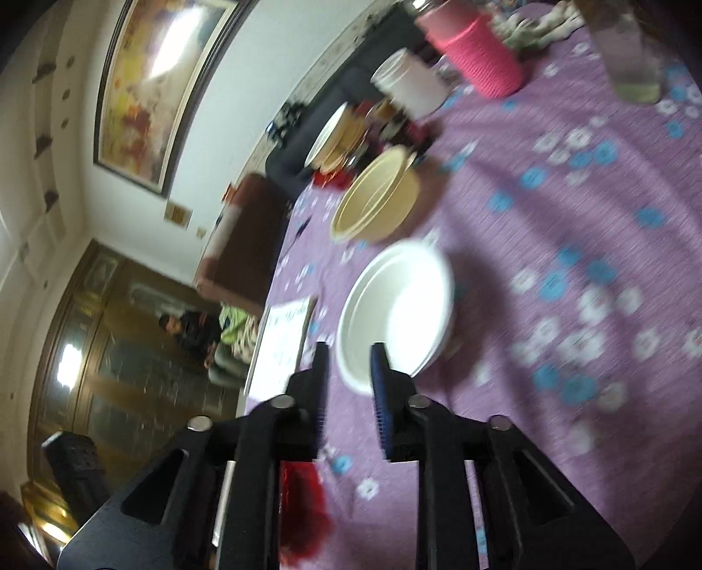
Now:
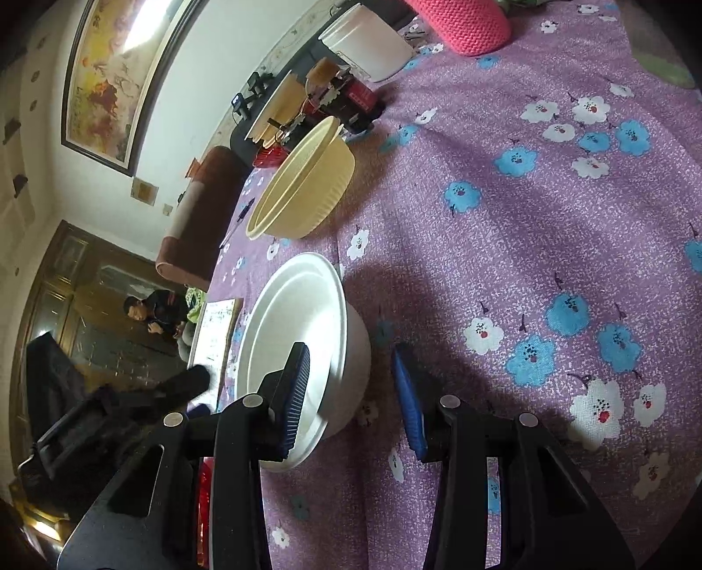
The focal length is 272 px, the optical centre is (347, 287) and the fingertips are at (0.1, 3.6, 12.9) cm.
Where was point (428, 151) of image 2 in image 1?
[474, 174]
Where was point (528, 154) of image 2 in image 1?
[539, 172]
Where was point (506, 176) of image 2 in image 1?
[526, 189]
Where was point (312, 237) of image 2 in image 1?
[388, 240]
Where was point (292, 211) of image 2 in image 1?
[381, 215]
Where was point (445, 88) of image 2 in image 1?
[480, 126]
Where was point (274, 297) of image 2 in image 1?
[371, 280]
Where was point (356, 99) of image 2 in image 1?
[413, 133]
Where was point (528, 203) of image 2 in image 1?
[540, 205]
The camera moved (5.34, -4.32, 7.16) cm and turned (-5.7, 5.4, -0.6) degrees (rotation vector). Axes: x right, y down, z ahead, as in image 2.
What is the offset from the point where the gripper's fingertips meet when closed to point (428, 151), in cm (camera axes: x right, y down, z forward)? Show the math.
In image 1: (474, 174)
Lens distortion: too large to triangulate
Depth by eye ≈ 17.6 cm
Right of the camera ≈ 6.0 cm
Down from the camera ≈ -10.0 cm
From the fingertips = (right, down, depth) - fingertips = (6.0, -10.0, 17.6) - (0.1, 3.6, 12.9) = (5.9, -13.6, 4.7) cm
Between the fingers? no
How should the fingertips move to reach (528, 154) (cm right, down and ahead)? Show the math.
In image 1: (539, 172)
Lens distortion: too large to triangulate
Depth by eye ≈ 11.4 cm
Right of the camera ≈ 10.2 cm
Down from the camera ≈ -7.5 cm
From the fingertips = (right, down, depth) - fingertips = (10.2, -7.5, 11.4) - (0.1, 3.6, 12.9) = (10.1, -11.1, -1.5) cm
Between the fingers? no
